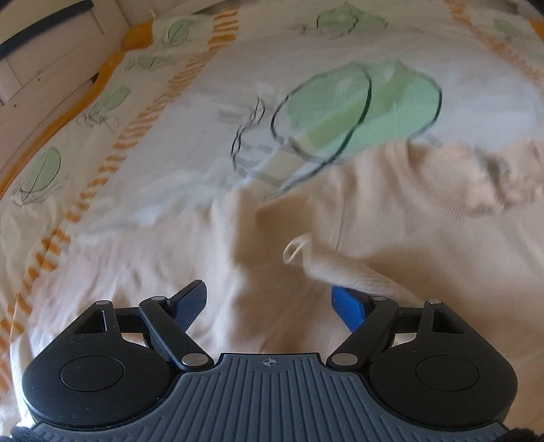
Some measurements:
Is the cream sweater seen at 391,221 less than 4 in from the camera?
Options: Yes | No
No
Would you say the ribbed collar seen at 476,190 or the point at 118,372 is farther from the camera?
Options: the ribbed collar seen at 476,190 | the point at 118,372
the ribbed collar seen at 476,190
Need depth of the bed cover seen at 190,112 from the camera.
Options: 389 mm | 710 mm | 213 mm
389 mm
